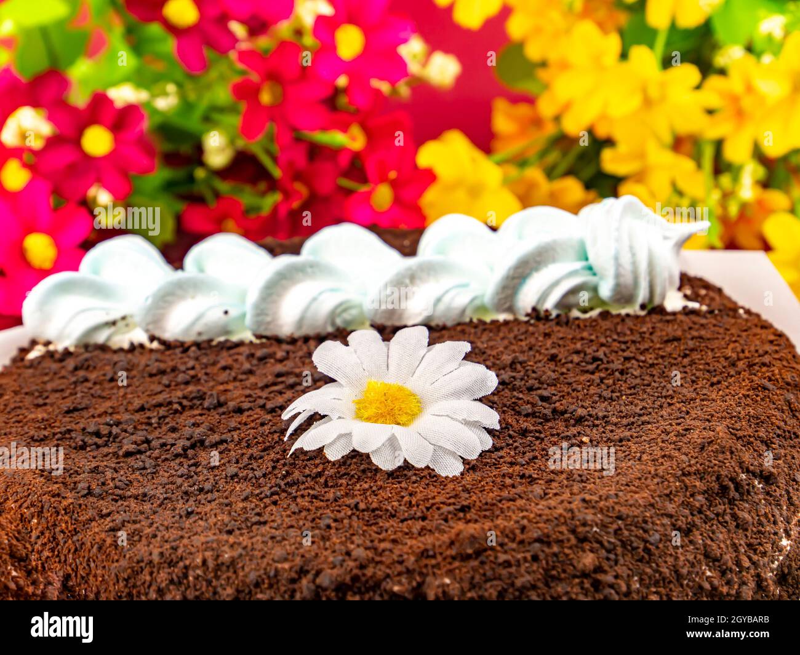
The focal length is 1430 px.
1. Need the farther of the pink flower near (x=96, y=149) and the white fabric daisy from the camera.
Of the pink flower near (x=96, y=149) and the white fabric daisy, the one farther from the camera is the pink flower.
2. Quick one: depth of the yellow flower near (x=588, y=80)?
The distance from the camera to the yellow flower near (x=588, y=80) is 364 millimeters.
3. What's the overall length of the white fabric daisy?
In real life, the white fabric daisy is about 39 millimeters long.
